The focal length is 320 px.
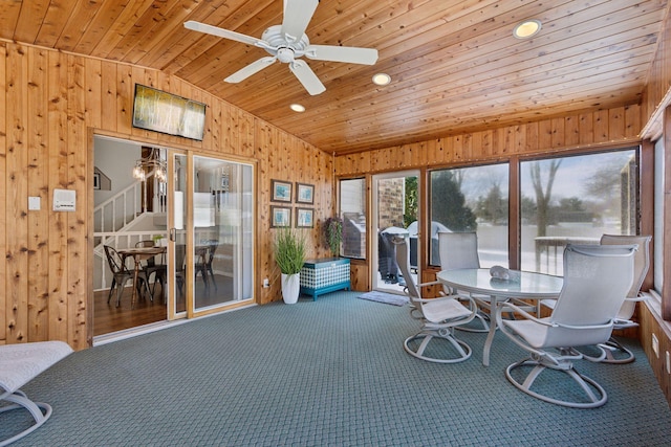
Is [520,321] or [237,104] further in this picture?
[237,104]

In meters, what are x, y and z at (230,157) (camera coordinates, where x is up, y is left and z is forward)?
(0.91, 1.45, 4.43)

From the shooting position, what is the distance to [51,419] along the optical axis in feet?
6.65

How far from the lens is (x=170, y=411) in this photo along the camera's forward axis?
2098 millimetres

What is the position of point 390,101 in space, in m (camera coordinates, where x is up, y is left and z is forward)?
(1.46, -0.66, 3.83)

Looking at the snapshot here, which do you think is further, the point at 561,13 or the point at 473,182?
the point at 473,182

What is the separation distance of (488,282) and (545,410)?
102 cm

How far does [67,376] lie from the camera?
8.50 ft

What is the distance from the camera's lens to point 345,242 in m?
5.97

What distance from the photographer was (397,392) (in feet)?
7.59

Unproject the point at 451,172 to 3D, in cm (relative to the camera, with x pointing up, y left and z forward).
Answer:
(76, -171, 474)

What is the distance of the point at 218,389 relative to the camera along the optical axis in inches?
93.0

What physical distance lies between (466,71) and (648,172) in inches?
84.8

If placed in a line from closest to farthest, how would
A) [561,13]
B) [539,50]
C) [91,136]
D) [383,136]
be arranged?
[561,13]
[539,50]
[91,136]
[383,136]

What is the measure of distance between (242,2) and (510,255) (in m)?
4.04

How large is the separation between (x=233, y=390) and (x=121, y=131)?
2.86 metres

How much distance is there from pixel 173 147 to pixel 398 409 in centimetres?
364

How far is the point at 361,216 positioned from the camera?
5.77 metres

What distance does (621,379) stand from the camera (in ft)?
8.17

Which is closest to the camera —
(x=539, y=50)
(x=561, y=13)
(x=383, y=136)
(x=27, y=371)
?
(x=27, y=371)

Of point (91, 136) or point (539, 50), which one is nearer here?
point (539, 50)

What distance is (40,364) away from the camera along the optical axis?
2.00m

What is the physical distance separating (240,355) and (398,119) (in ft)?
11.1
